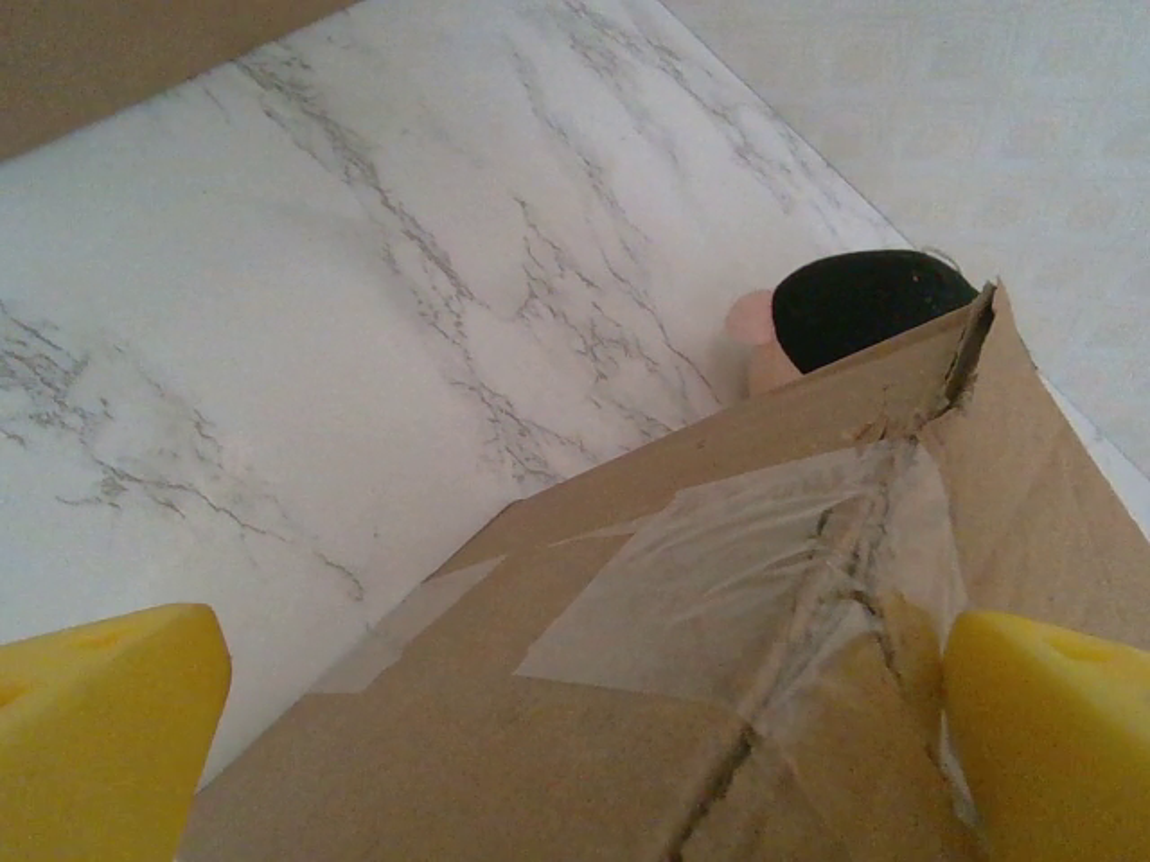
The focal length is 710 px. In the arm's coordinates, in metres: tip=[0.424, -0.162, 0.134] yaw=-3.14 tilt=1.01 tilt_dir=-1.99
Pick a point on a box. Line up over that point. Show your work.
Box: pixel (676, 659)
Where the gripper would land: (432, 659)
Gap right in the picture ~ 0.008 m
Gap up in the picture ~ -0.002 m
Picture right, in the arm's axes = (cos(yaw), sin(yaw)) = (cos(-3.14), sin(-3.14)) = (-1.000, -0.002)
Picture up, in the arm's axes = (-sin(yaw), cos(yaw)) = (0.002, -1.000)
Move = gap right * picture right + gap up * picture up = 0.008 * (-1.000, -0.002) + (-0.002) * (0.002, -1.000) = (-0.008, 0.002) m
New position = tip + move = (0.424, -0.162) + (-0.008, 0.002) = (0.416, -0.160) m
Distance to move = sqrt((-0.008)**2 + 0.002**2) = 0.008 m
Lined up already (within 0.02 m)? 0.008 < 0.02, so yes
